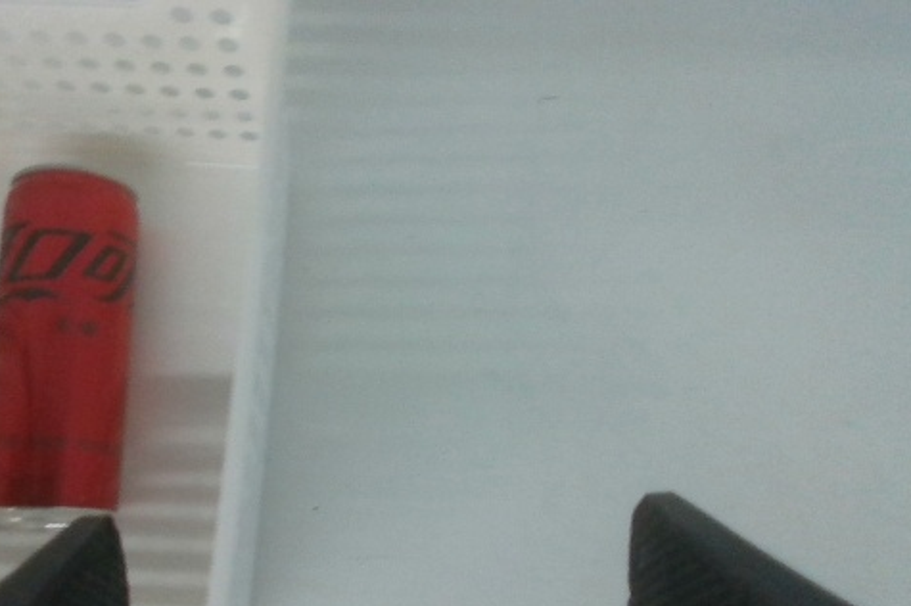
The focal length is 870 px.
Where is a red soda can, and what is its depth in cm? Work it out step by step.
Location: (52, 346)
Endpoints: (44, 507), (73, 169)
Apparent span = sqrt((73 - 44)**2 + (507 - 169)**2) = 339 px
Physical span ~ 13.1 cm
Depth = focal length * physical span / apparent span = 870 * 13.1 / 339 = 33.6 cm
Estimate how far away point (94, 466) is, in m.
0.340
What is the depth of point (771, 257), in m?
0.415
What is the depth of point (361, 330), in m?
0.413
